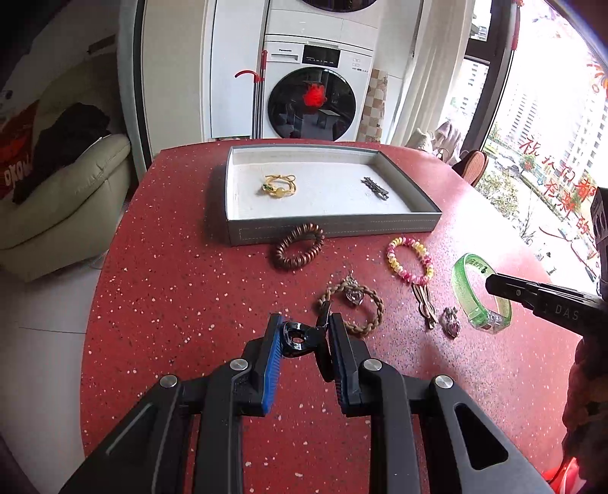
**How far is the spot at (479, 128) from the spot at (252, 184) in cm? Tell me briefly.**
My estimate is 126.7 centimeters.

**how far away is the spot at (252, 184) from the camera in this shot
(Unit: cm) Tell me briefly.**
The depth is 33.7 centimeters.

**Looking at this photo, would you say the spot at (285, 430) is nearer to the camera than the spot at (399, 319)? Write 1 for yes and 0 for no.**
1

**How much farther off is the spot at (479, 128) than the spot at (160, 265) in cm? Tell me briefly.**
About 61.9 centimeters.

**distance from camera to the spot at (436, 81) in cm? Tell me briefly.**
About 81.4 centimeters from the camera.

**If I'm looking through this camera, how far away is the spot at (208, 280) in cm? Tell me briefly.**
Estimated at 21.9 centimeters.

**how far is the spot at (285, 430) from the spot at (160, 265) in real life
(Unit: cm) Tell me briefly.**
Roughly 20.8 centimeters in a straight line.

